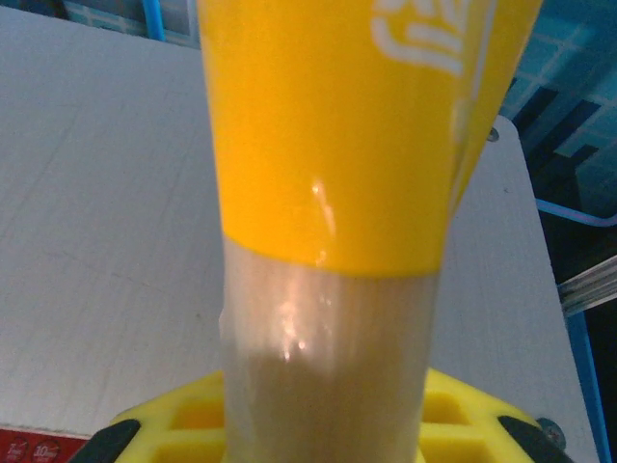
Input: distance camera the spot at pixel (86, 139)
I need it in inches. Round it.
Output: 7in
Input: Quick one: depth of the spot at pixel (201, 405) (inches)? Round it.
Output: 3in
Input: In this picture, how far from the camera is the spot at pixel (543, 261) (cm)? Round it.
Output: 18cm
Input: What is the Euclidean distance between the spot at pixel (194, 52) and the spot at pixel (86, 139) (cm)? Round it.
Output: 8cm
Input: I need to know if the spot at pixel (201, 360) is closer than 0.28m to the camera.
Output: Yes
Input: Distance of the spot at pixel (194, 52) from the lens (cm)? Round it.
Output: 21cm
